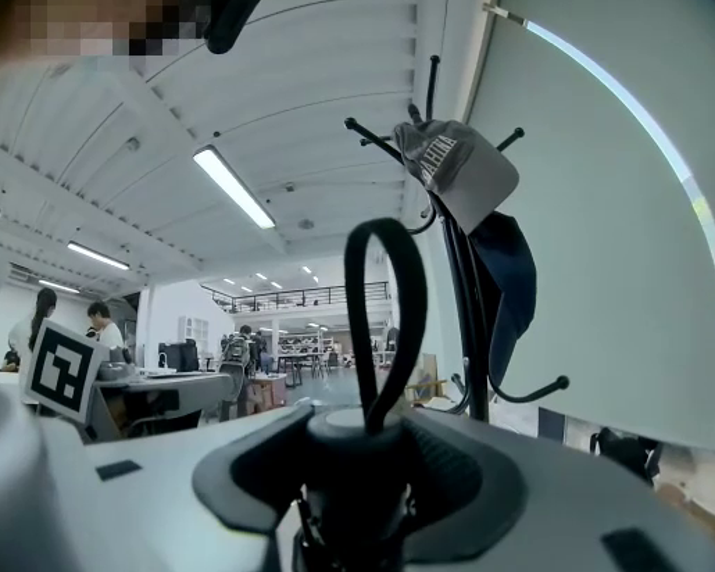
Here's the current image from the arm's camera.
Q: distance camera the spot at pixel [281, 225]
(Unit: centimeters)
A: ~289.5 centimeters.
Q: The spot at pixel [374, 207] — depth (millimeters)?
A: ~2724 millimeters.
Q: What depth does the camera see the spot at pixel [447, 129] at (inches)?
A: ~9.9 inches.
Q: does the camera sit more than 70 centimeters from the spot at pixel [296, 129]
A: Yes.
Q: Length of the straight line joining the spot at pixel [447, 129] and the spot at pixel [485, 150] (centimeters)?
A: ~6.2 centimeters.
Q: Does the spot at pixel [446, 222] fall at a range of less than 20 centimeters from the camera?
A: No.
